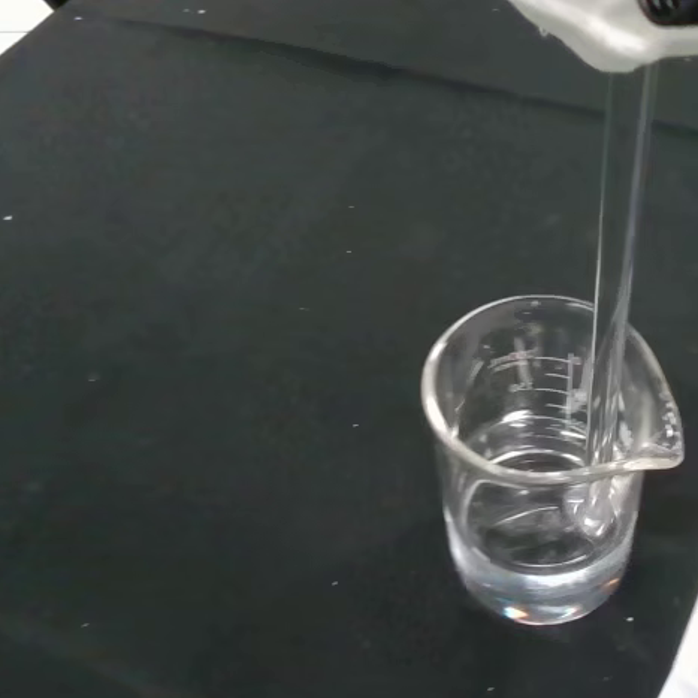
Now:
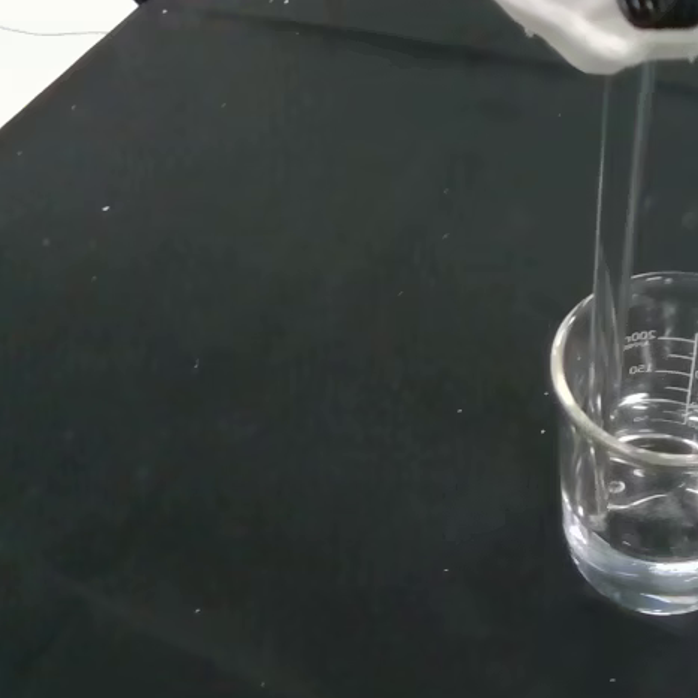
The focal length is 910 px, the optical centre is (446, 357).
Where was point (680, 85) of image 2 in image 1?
[584, 109]
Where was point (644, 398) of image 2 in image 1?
[525, 415]
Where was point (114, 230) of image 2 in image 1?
[15, 239]
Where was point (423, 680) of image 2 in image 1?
[305, 692]
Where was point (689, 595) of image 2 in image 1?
[565, 606]
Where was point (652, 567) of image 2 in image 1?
[525, 579]
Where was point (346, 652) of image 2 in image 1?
[230, 665]
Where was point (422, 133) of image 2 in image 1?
[331, 148]
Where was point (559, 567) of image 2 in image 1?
[444, 578]
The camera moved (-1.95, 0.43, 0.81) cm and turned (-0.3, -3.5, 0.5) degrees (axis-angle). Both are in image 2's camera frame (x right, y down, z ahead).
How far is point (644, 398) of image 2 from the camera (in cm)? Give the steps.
Match in image 1: (525, 415)
Lens distortion: small
Without the rotation = (525, 415) rotated by (0.3, 3.5, -0.5) degrees = (582, 410)
Disparity in x = 582 - 644 = -62 px
Pixels from centre = 582 - 446 = 136 px
Depth = (focal length × move right - pixels from centre × move ahead) / disparity = (910 × (-1.95) - 136 × 0.81) / (-62) = (-1774.5 - 110.16) / (-62) = -1884.66 / (-62) = 30.4 cm
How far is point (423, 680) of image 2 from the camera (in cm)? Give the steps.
Match in image 1: (305, 692)
Lens distortion: small
Without the rotation = (305, 692) rotated by (0.3, 3.5, -0.5) degrees = (365, 685)
Disparity in x = 365 - 423 = -58 px
Pixels from centre = 365 - 446 = -81 px
Depth = (focal length × move right - pixels from centre × move ahead) / disparity = (910 × (-1.95) - (-81) × 0.81) / (-58) = (-1774.5 - (-65.61)) / (-58) = -1708.89 / (-58) = 29.5 cm
